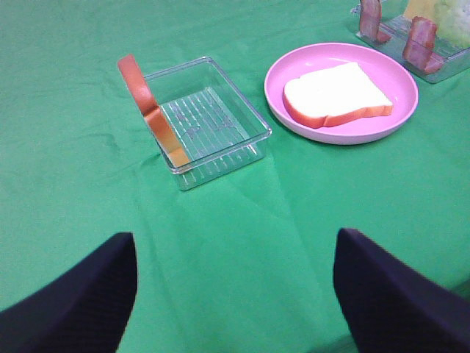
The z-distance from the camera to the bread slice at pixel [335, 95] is 510 mm.
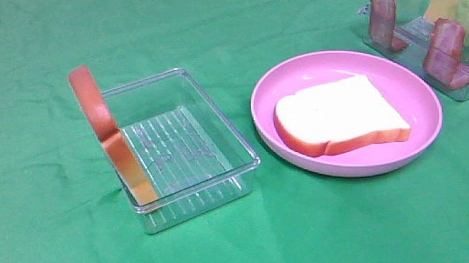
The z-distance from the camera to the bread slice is 506 mm.
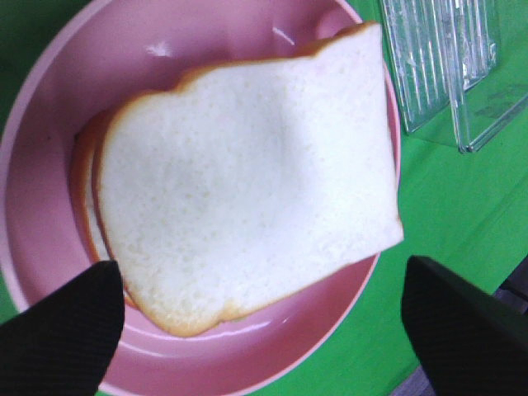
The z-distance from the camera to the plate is 159 mm.
